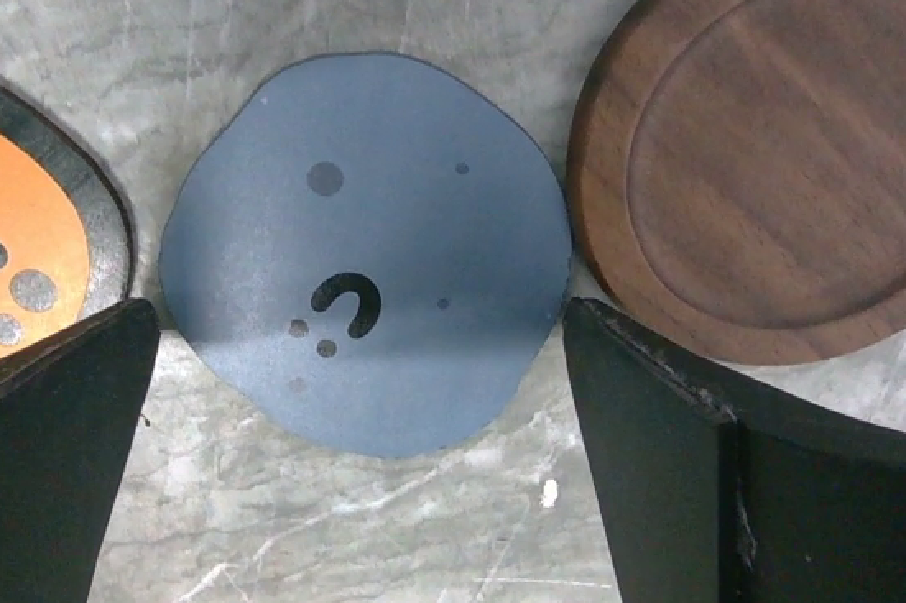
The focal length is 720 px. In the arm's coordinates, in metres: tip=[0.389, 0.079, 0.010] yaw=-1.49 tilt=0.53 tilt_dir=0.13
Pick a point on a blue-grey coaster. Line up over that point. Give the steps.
Blue-grey coaster: at (365, 243)
Where the gripper would land: (359, 309)
Error right in the picture ≈ 0.001 m
Error up in the picture ≈ 0.015 m
Picture right, in the arm's axes = (cos(yaw), sin(yaw)) = (cos(-1.49), sin(-1.49)) = (0.081, -0.997)
Picture up, in the arm's axes = (-sin(yaw), cos(yaw)) = (0.997, 0.081)
Move = error right × picture right + error up × picture up = 0.001 × (0.081, -0.997) + 0.015 × (0.997, 0.081) = (0.015, 0.000) m
New position = tip + move = (0.389, 0.079) + (0.015, 0.000) = (0.404, 0.079) m
Length of the move = √(0.015² + 0.000²) = 0.015 m
Lined up to begin with (within 0.02 m)? 0.015 < 0.02, so yes
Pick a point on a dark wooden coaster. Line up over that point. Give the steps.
Dark wooden coaster: at (816, 124)
Where the gripper would land: (359, 309)
Error right in the picture ≈ 0.087 m
Error up in the picture ≈ 0.040 m
Picture right, in the arm's axes = (cos(yaw), sin(yaw)) = (cos(-1.49), sin(-1.49)) = (0.081, -0.997)
Picture up, in the arm's axes = (-sin(yaw), cos(yaw)) = (0.997, 0.081)
Move = error right × picture right + error up × picture up = 0.087 × (0.081, -0.997) + 0.040 × (0.997, 0.081) = (0.047, -0.083) m
New position = tip + move = (0.389, 0.079) + (0.047, -0.083) = (0.436, -0.004) m
Length of the move = √(0.047² + (-0.083)²) = 0.095 m
Lined up to begin with (within 0.02 m)? 0.095 ≥ 0.02, so no
